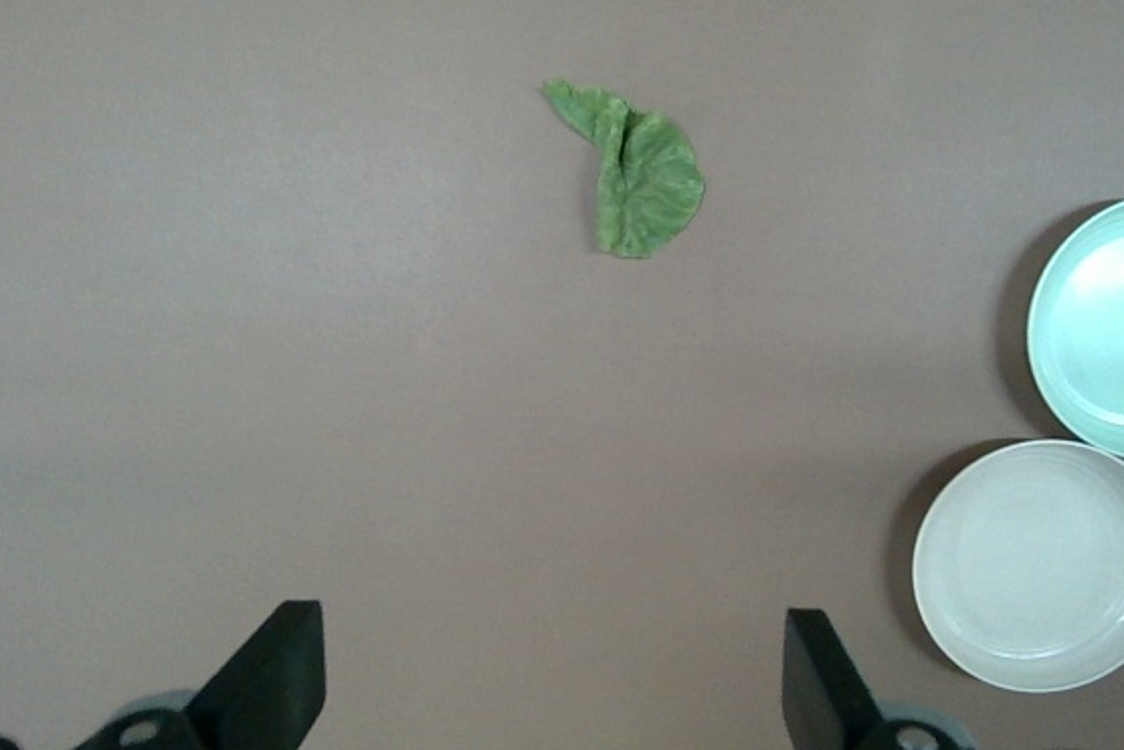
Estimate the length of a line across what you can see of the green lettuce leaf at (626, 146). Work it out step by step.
Physical span ≈ 11.9 cm
Endpoints: (607, 92), (662, 244)
Span in pixels = √((662 − 607)² + (244 − 92)²) = 162 px
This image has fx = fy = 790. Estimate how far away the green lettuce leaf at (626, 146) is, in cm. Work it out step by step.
Depth = focal length × physical span / span in pixels = 790 × 11.9 / 162 = 58.0 cm
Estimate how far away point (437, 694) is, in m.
0.63
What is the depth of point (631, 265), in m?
0.60
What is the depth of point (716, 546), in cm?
61.8
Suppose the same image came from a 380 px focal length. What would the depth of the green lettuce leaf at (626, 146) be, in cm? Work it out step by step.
Depth = focal length × physical span / span in pixels = 380 × 11.9 / 162 = 27.9 cm
